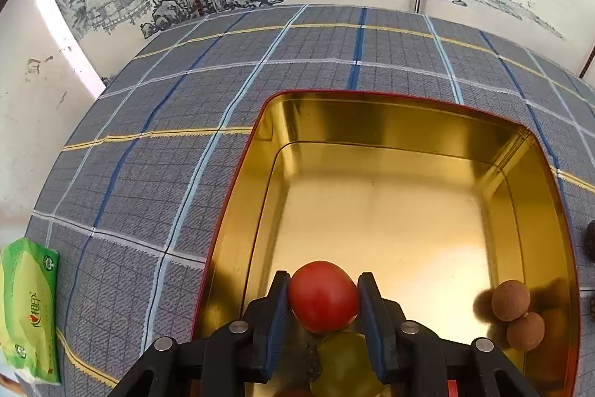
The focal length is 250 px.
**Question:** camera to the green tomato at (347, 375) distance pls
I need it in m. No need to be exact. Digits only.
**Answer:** 0.09

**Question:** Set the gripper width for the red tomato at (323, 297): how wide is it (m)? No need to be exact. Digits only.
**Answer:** 0.03

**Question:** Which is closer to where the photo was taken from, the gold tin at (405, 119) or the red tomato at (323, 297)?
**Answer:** red tomato

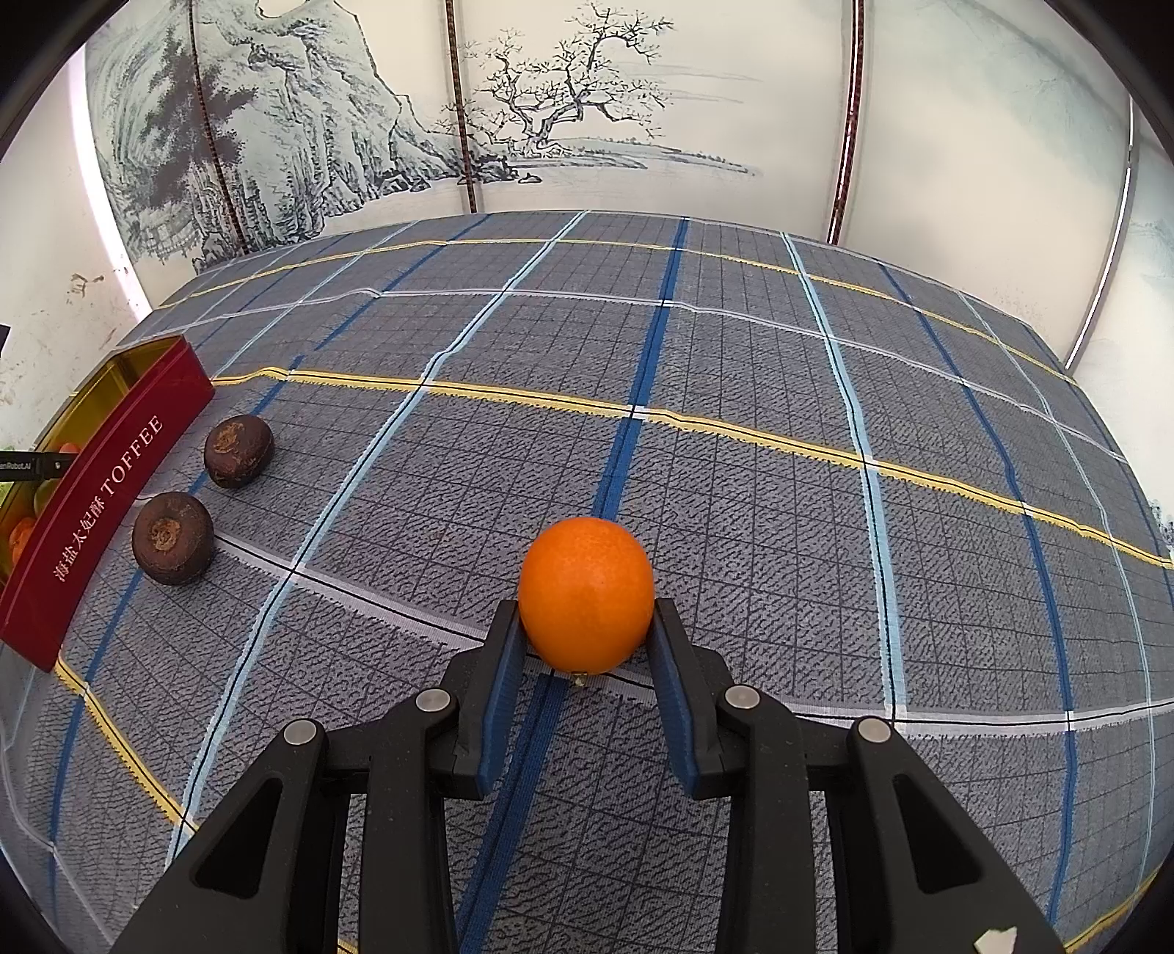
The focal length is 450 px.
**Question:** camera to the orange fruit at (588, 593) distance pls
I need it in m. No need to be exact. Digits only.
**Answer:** 0.10

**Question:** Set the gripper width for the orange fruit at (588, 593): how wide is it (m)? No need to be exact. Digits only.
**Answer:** 0.03

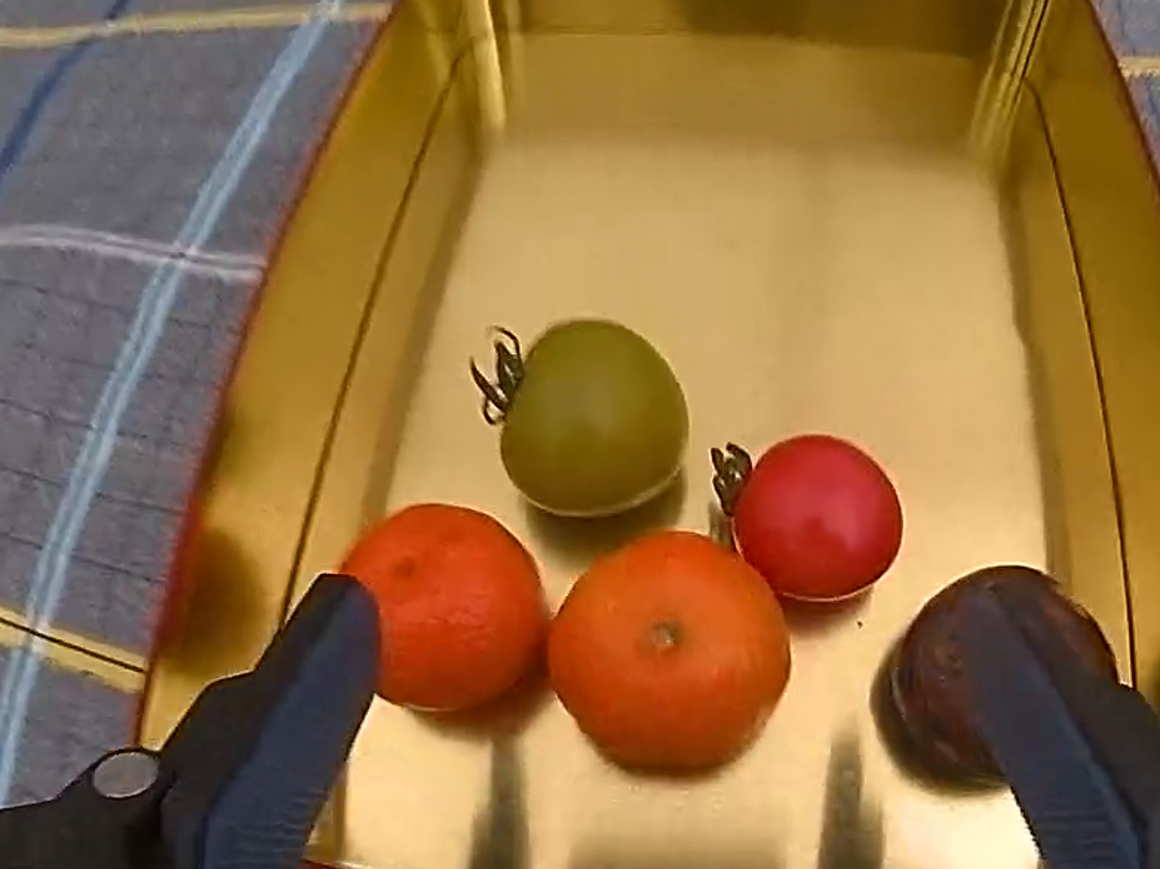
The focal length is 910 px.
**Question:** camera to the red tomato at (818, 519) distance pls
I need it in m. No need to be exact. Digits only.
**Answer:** 0.16

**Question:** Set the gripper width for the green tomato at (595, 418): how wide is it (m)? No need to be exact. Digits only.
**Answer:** 0.04

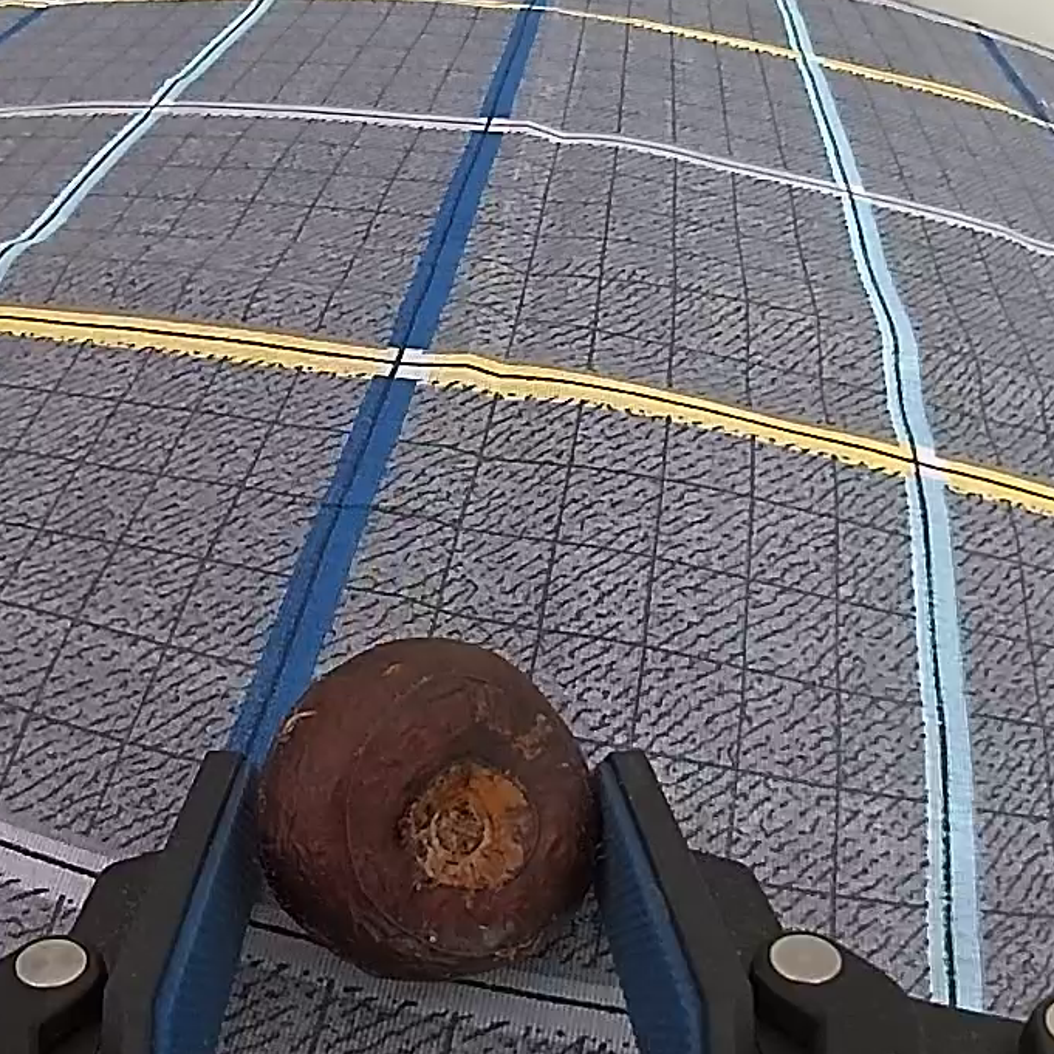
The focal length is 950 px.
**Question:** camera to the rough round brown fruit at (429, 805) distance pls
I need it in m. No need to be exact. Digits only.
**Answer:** 0.10

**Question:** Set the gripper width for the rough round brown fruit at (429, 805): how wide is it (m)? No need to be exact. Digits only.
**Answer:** 0.04

